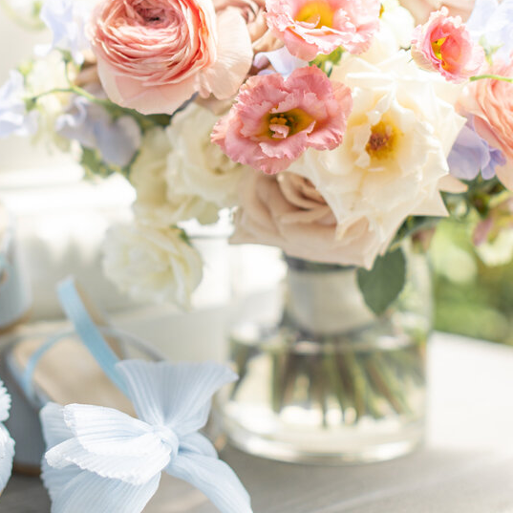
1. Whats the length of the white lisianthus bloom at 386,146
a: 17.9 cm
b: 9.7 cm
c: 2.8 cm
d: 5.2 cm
b
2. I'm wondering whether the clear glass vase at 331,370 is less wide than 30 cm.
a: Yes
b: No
a
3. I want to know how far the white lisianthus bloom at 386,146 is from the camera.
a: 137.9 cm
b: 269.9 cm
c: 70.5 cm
c
